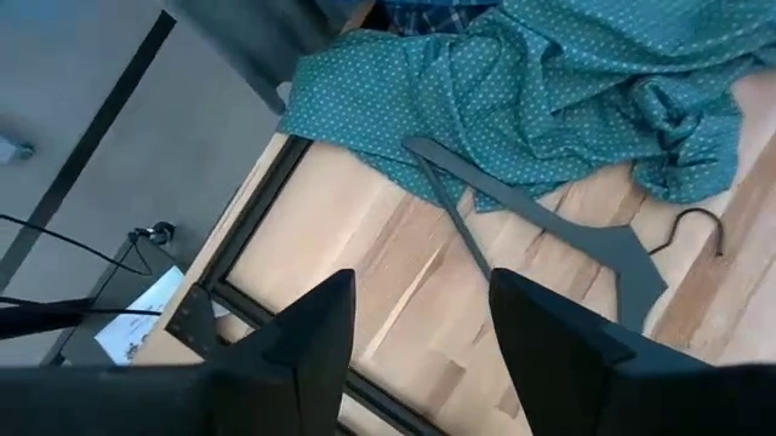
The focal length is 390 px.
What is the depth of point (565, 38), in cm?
37.0
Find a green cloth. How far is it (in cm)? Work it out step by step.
Pixel: (577, 85)
Edge pixels: (290, 101), (734, 101)
Span in the image = 734 - 290 = 444 px
Actual span ≈ 45.4 cm
Distance = focal length · actual span / span in the image = 390 · 45.4 / 444 = 39.9 cm
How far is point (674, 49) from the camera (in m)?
0.361
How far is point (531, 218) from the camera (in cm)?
40.7
